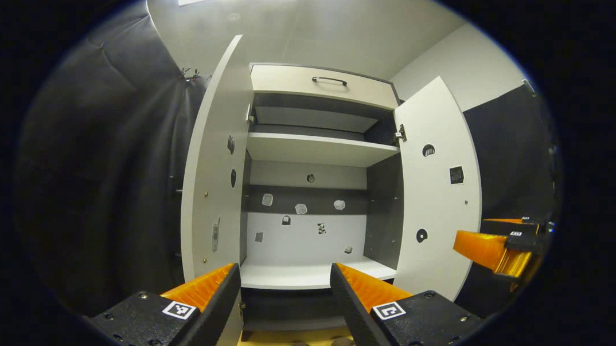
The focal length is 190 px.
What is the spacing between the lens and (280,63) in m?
0.52

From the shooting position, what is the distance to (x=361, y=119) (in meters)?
0.65

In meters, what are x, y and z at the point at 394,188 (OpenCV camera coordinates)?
(0.280, 0.050, 0.542)

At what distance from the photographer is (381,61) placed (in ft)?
4.47

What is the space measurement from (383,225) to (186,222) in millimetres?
597

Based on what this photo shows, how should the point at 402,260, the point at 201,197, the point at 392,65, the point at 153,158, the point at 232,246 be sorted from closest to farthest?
the point at 201,197
the point at 232,246
the point at 402,260
the point at 153,158
the point at 392,65

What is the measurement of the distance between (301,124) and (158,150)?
0.60 metres

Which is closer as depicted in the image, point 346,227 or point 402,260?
point 402,260

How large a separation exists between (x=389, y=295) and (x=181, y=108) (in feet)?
3.29

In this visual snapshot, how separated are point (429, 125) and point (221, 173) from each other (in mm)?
475

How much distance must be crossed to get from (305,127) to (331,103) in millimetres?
215

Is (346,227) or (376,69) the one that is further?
(376,69)

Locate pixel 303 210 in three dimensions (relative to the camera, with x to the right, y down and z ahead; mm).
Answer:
(-15, 162, 683)

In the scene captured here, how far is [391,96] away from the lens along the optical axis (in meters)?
0.56

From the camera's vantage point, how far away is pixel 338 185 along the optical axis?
0.72 metres

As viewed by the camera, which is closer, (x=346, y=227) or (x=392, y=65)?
(x=346, y=227)

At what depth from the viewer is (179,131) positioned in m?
0.67

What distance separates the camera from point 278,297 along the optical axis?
547 millimetres

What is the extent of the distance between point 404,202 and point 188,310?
0.54 m

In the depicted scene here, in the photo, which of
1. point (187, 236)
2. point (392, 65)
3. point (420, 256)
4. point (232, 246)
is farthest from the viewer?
point (392, 65)

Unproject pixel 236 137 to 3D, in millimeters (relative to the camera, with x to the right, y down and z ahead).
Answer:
(-137, -79, 329)

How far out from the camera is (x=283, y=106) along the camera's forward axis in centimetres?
57.8

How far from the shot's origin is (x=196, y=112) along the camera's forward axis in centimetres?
70.8
